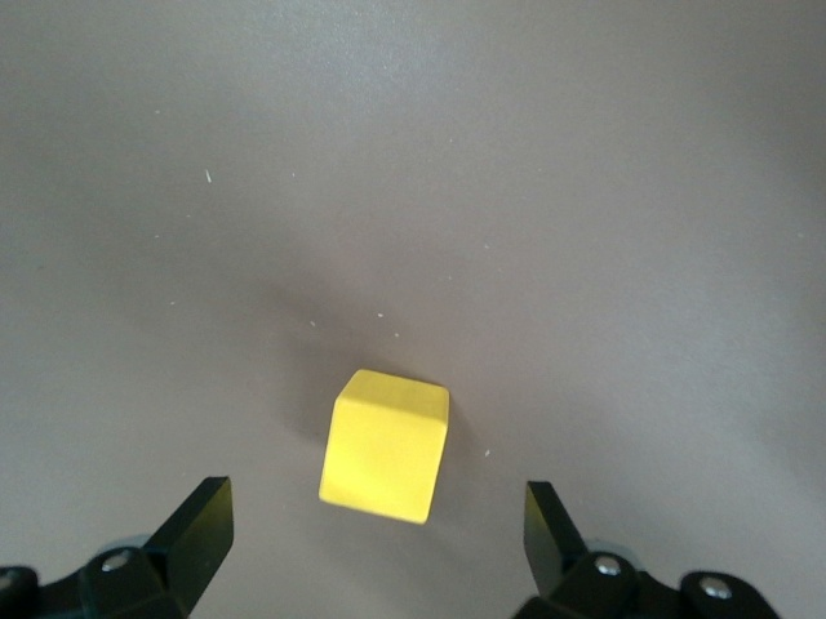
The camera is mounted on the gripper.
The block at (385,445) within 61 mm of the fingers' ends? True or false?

true

